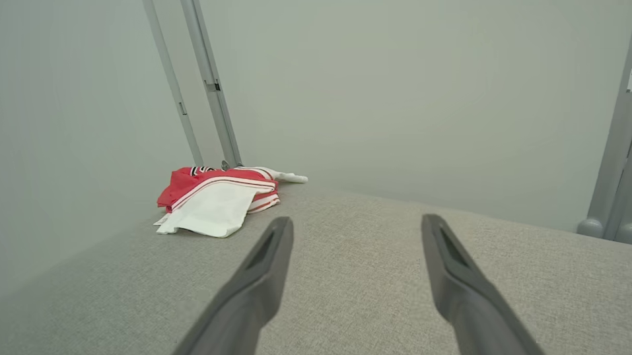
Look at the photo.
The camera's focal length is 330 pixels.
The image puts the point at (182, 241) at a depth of 42.7 centimetres.
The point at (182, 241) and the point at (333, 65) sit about 52.4 centimetres from each other.
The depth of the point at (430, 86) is 64.3 centimetres.
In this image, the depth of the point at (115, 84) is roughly 82.5 centimetres.
